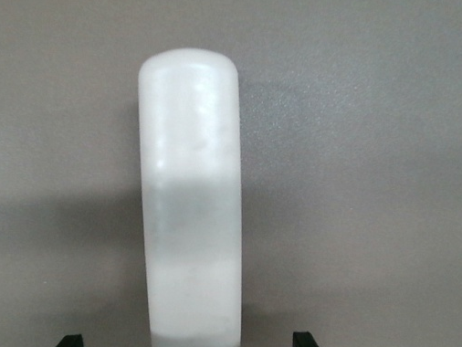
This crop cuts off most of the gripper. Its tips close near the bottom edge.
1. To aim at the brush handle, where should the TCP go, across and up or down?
0.3 cm right, 6.0 cm up
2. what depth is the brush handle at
12.8 cm
